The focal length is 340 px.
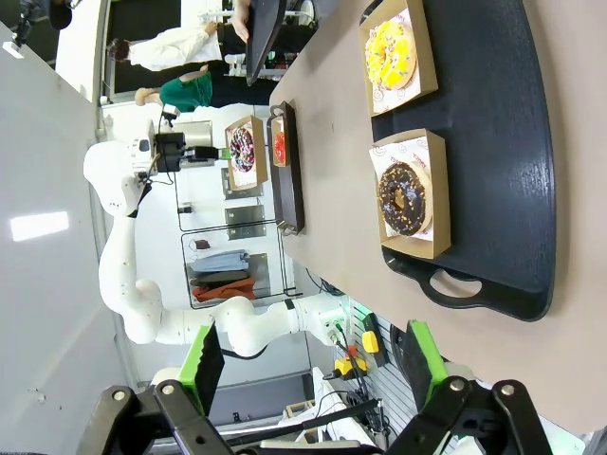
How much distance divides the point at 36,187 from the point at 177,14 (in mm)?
2825

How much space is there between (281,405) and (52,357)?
3157 mm

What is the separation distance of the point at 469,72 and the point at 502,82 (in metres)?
0.048

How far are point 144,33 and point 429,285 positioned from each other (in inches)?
183.05

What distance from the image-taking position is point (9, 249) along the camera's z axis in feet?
5.938

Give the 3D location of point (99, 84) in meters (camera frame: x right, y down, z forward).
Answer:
(-2.678, -1.932, 3.553)

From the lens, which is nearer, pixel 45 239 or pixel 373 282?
pixel 373 282

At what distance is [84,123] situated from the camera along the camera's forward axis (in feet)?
11.122

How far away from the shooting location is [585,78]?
0.593ft

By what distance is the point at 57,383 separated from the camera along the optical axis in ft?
7.026

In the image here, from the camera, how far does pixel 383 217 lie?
467mm

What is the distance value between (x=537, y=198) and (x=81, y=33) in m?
4.762

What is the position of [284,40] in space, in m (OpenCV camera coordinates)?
(-0.185, -1.508, 2.366)

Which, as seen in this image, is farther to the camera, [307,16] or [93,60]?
[93,60]

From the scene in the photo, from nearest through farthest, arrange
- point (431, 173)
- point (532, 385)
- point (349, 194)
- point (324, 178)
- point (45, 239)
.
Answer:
1. point (532, 385)
2. point (431, 173)
3. point (349, 194)
4. point (324, 178)
5. point (45, 239)

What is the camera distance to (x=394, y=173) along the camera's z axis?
41.2 cm

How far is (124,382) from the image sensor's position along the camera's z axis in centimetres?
377.1

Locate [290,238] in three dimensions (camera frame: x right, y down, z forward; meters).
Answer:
(-0.055, 0.009, 1.102)

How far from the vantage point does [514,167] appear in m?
0.270

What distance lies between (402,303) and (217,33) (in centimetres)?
234.7

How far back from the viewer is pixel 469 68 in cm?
29.6

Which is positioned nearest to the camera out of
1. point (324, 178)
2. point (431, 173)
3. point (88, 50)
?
point (431, 173)

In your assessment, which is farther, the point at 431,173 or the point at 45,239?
the point at 45,239
